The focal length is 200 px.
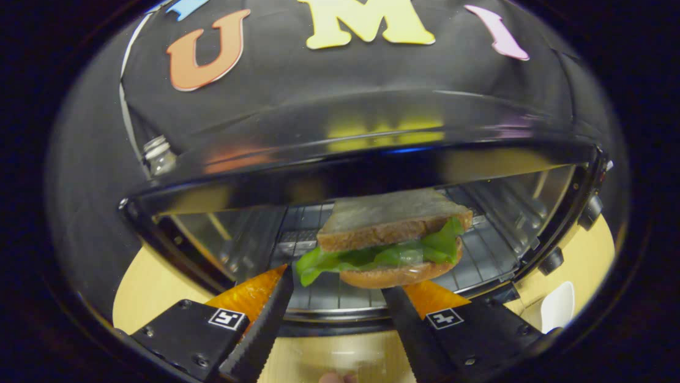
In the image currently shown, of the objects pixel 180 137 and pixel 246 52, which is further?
pixel 180 137

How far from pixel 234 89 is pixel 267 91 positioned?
103mm

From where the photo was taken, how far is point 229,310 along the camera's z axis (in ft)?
0.22

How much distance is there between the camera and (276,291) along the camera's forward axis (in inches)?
4.10

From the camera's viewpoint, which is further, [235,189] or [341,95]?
[341,95]

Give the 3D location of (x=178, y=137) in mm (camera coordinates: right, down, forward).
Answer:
(-549, -212, 475)

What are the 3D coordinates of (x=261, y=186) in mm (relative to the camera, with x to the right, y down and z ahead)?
(-30, -2, 71)

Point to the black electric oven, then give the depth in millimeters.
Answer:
(365, 162), 67 millimeters

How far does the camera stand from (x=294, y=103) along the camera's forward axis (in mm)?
456

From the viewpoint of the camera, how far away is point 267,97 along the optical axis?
443mm

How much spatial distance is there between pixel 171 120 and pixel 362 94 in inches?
25.06

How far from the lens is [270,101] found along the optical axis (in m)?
0.45

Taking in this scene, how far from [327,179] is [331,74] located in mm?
483

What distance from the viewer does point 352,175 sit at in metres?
0.07

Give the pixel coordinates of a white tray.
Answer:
(555, 307)

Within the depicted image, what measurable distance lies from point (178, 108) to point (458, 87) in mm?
869

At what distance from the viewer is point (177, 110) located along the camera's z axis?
0.42 m

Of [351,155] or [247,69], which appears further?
[247,69]

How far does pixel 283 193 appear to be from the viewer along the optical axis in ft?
0.24
